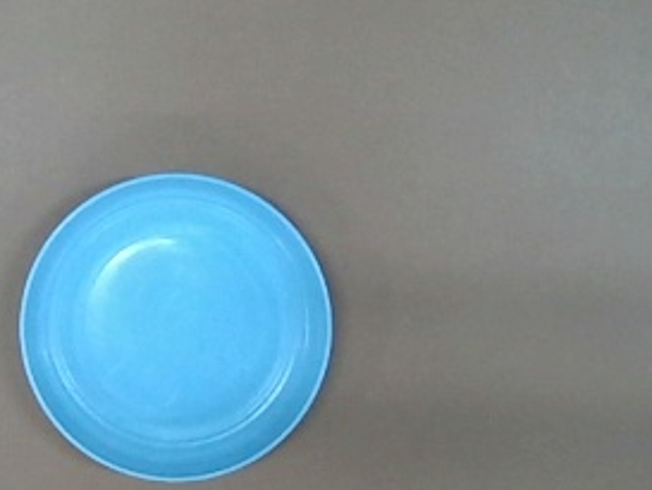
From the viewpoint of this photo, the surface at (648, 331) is 0.67 m away.
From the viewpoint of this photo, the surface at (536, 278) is 0.65 m away.
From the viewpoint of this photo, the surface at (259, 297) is 0.61 m away.
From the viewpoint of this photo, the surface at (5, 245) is 0.59 m away.
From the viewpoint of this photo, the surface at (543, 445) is 0.66 m away.
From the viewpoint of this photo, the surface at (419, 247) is 0.64 m away.
